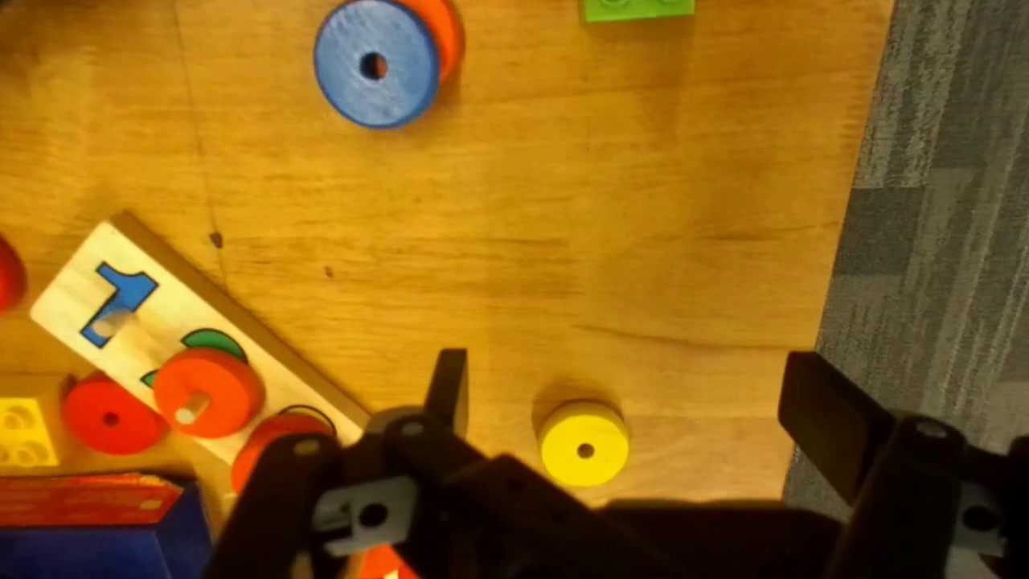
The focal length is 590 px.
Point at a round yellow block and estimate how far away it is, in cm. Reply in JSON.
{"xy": [568, 447], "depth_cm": 23.8}
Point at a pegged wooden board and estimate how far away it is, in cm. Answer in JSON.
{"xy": [171, 307], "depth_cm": 21.7}
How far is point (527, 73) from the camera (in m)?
0.192
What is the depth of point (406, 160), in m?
0.205
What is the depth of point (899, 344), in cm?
120.1
